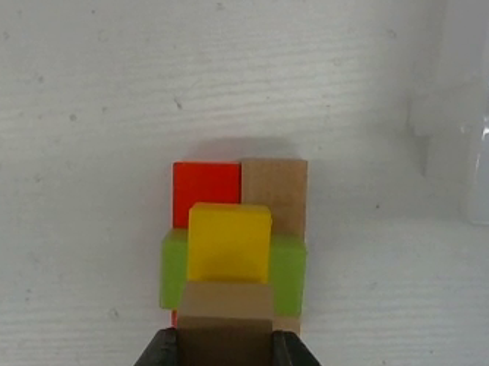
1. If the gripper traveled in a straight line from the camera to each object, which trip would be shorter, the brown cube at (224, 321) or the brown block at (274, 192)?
The brown cube
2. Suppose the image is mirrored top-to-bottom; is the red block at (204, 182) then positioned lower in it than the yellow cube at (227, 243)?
Yes
